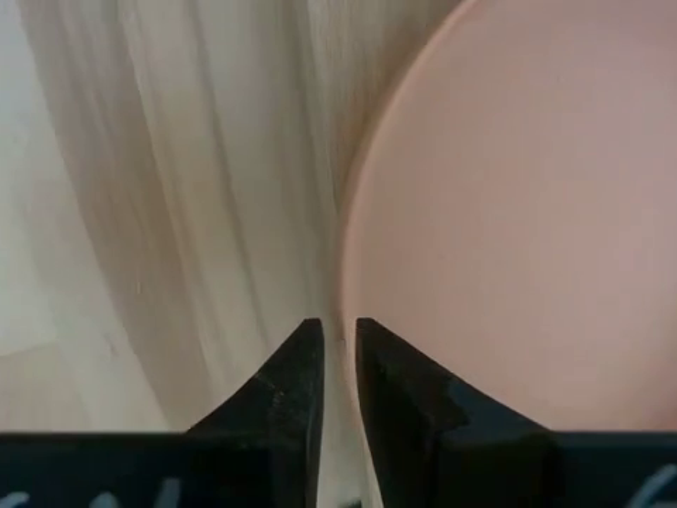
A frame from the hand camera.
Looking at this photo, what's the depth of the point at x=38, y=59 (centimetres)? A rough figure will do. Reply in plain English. The camera is separated from the point at x=38, y=59 by 14 centimetres.
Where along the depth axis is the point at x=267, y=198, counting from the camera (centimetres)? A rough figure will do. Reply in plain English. The point at x=267, y=198 has a depth from the camera of 17 centimetres.
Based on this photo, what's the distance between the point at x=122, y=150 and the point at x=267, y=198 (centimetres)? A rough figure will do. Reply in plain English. A straight line from the point at x=122, y=150 to the point at x=267, y=198 would be 5 centimetres long.
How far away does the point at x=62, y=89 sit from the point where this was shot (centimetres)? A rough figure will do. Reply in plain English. Looking through the camera, the point at x=62, y=89 is about 14 centimetres away.
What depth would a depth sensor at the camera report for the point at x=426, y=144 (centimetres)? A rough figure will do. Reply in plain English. The camera sees the point at x=426, y=144 at a depth of 17 centimetres.
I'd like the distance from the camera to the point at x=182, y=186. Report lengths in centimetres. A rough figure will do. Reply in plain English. In this image, the depth of the point at x=182, y=186 is roughly 16 centimetres.
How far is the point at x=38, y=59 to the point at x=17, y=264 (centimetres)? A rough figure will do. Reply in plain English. Taking depth into account, the point at x=38, y=59 and the point at x=17, y=264 are 7 centimetres apart.
